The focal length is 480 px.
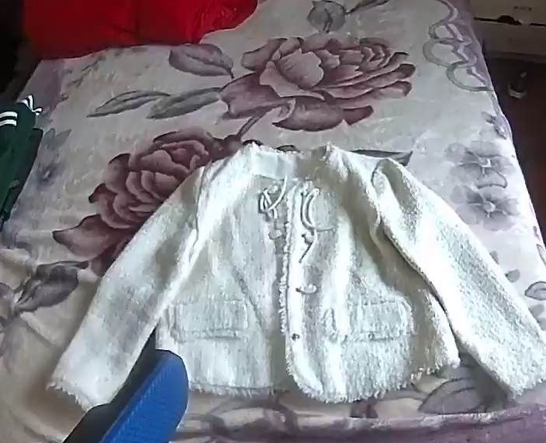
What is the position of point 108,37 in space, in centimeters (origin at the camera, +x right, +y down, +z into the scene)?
(-55.9, -58.0, 140.4)

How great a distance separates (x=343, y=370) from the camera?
2.509 ft

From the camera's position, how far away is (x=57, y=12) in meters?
1.395

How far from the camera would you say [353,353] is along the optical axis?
2.558ft

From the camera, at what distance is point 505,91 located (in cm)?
169.0

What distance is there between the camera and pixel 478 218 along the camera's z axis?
0.916m

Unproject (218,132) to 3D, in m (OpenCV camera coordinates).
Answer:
(-0.136, -0.213, 1.132)

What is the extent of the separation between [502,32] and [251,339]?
163.9 centimetres

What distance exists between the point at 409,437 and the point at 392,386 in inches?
3.63

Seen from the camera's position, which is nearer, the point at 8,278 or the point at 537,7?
the point at 8,278

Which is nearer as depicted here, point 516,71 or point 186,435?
point 186,435

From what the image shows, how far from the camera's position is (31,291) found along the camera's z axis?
96.3 centimetres

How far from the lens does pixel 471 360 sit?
0.746 m

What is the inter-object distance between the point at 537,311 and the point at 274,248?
20.71 inches

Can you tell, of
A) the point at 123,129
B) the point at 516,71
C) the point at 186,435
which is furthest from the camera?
the point at 516,71

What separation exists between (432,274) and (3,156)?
108.8 centimetres

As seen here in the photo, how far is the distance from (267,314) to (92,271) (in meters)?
0.400

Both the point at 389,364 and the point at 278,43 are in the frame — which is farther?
the point at 278,43

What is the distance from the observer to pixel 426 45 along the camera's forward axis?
4.104 feet

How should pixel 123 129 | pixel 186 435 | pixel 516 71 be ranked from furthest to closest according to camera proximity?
pixel 516 71 > pixel 123 129 > pixel 186 435

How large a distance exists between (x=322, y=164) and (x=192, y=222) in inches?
11.84

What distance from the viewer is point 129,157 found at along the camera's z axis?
3.681ft

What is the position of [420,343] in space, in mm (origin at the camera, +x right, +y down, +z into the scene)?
(247, 212, 767)
